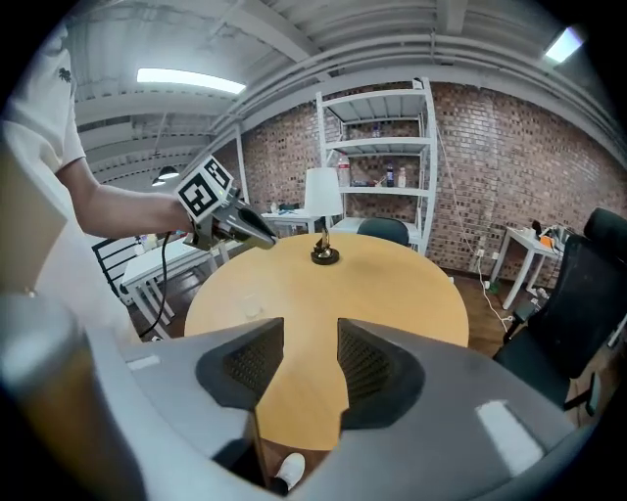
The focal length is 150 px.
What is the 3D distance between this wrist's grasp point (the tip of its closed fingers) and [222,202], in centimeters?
19.5

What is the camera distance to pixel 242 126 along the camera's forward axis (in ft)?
7.734

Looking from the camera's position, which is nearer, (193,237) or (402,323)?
(193,237)

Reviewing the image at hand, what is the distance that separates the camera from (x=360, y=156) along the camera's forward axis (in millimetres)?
1606

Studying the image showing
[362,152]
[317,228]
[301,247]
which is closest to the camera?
[301,247]

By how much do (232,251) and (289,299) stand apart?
2783 mm

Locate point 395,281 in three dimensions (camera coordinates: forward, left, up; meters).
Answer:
(0.474, -0.287, -0.117)

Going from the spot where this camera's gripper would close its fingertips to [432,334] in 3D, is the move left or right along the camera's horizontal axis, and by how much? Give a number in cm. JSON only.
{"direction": "right", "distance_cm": 29.0}

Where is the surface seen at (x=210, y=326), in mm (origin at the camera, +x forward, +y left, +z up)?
(342, 292, -222)

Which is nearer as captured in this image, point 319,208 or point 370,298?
point 370,298

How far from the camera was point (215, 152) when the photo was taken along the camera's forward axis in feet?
10.231

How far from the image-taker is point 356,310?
1.245 feet

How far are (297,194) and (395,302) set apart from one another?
2.294 metres

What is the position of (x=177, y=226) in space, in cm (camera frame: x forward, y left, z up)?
(21.9, 25.2, 4.0)

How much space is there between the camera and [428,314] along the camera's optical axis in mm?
321

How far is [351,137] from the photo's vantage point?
1.609m

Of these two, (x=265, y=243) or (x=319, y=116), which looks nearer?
(x=265, y=243)

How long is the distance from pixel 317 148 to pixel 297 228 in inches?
53.35

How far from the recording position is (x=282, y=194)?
2510 millimetres

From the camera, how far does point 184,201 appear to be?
17.8 cm

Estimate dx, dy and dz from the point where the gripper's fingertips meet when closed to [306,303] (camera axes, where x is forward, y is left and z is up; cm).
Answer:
(31.7, 1.4, -11.3)

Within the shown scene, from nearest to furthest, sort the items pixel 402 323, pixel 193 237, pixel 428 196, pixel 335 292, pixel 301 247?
pixel 193 237 < pixel 402 323 < pixel 335 292 < pixel 301 247 < pixel 428 196

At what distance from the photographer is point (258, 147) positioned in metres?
2.379

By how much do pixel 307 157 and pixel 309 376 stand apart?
7.886 ft

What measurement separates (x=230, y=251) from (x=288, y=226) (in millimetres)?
1363

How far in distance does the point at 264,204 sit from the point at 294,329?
113.66 inches

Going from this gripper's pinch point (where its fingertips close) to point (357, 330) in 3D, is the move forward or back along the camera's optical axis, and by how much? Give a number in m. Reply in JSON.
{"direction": "back", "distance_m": 0.020}
